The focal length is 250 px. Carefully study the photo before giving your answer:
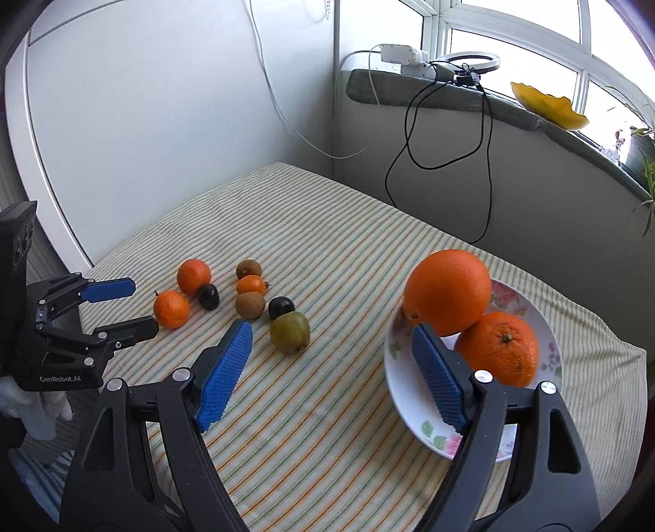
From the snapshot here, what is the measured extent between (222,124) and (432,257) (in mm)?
400

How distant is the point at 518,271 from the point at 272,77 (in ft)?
1.715

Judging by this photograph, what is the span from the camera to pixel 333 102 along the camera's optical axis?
0.534 m

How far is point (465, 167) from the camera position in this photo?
421mm

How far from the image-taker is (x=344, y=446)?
0.140 metres

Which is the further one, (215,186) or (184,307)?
(215,186)

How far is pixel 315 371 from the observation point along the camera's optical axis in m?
0.185

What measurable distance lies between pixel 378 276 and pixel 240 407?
18.3 centimetres

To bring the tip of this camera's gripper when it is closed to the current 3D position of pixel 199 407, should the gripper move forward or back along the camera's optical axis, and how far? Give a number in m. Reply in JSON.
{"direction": "back", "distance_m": 0.069}

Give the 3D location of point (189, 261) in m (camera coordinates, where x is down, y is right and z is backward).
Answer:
(0.002, -0.142, -0.229)

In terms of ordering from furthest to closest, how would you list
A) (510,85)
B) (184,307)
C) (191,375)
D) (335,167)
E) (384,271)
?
(335,167)
(510,85)
(384,271)
(184,307)
(191,375)

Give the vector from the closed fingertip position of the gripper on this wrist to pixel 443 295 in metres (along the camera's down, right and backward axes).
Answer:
(-0.014, 0.072, -0.021)

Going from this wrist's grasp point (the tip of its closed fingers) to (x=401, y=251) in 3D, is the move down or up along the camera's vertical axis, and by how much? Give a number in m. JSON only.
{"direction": "up", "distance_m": 0.046}

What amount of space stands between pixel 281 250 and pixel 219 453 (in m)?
0.223

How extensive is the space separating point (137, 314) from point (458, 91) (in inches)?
23.44

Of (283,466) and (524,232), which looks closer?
(283,466)

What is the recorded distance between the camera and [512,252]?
1.430 ft

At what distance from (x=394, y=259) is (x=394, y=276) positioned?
0.027 m

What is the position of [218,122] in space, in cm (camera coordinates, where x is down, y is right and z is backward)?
(-23.5, -19.0, -35.9)

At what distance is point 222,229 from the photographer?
323 millimetres

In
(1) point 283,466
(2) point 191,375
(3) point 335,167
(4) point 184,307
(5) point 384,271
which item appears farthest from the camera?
(3) point 335,167

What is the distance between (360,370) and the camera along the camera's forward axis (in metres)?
0.187

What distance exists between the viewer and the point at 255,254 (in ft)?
0.940

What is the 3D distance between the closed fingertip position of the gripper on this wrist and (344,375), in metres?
0.077

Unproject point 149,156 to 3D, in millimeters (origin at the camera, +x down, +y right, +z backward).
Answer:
(-159, -277, -292)

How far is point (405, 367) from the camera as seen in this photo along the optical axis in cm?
16.8
